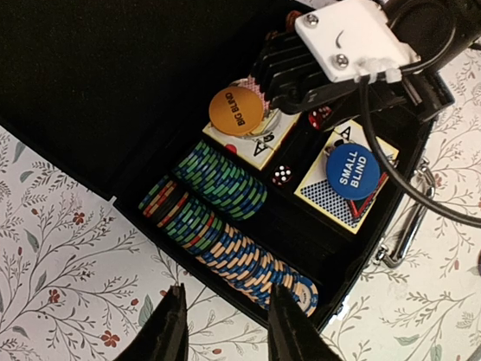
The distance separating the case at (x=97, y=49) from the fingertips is 18.5cm.
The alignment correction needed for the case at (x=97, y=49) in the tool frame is 9.5cm left and 6.9cm up.
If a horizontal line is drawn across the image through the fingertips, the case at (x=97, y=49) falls above it.
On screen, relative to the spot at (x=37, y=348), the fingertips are higher.
